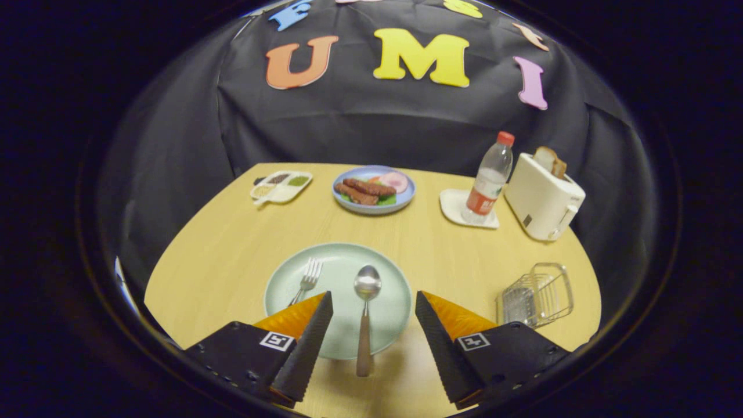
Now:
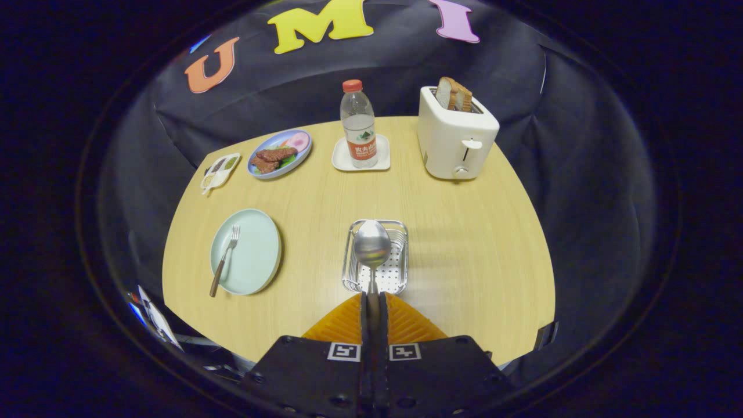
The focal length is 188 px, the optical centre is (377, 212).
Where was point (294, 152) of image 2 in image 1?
[394, 191]
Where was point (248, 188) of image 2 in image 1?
[331, 217]
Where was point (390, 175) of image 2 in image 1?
[498, 233]
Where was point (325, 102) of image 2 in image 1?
[409, 148]
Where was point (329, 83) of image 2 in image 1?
[418, 128]
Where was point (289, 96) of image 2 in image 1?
[377, 130]
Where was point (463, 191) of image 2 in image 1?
[551, 251]
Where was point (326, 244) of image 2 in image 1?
[457, 298]
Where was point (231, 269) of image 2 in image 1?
hidden
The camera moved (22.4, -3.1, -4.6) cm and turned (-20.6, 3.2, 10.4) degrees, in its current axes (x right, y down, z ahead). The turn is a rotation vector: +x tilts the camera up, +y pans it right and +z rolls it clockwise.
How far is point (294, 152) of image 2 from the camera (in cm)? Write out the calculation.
In image 1: (394, 191)
Lens distortion: too large to triangulate
Depth ≈ 45.3 cm
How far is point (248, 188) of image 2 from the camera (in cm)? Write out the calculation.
In image 1: (331, 217)
Lens distortion: too large to triangulate
Depth ≈ 42.6 cm
